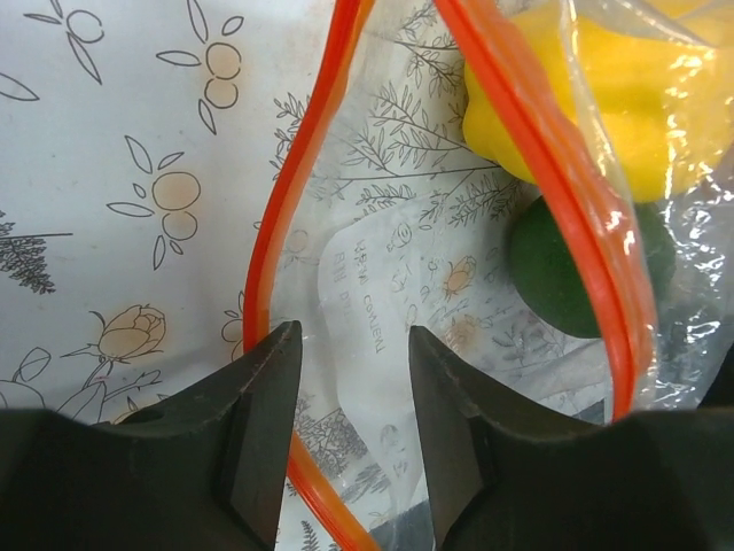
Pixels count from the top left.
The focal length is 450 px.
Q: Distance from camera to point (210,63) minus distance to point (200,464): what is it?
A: 5.9 cm.
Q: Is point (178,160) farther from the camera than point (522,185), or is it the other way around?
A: Point (522,185).
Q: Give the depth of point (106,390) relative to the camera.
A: 13.3 cm.
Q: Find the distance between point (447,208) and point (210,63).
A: 10.8 cm.
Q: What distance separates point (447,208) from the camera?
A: 18.9 cm.
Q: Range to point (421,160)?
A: 17.0 cm.
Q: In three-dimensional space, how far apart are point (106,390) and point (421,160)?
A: 13.2 cm.
